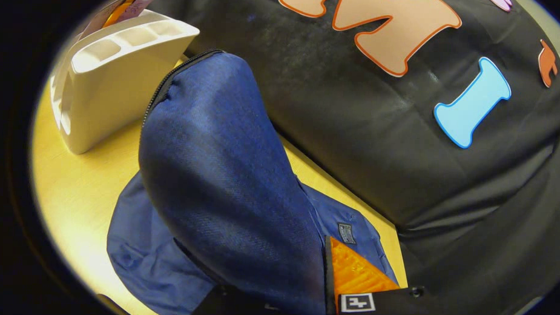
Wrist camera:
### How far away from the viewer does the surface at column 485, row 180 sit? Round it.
About 35 cm from the camera.

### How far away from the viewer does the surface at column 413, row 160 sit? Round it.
About 43 cm from the camera.

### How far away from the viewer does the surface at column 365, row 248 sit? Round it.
About 27 cm from the camera.

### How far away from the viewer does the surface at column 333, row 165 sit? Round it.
About 52 cm from the camera.

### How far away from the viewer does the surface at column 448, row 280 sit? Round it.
About 37 cm from the camera.

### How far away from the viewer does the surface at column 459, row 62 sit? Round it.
About 26 cm from the camera.

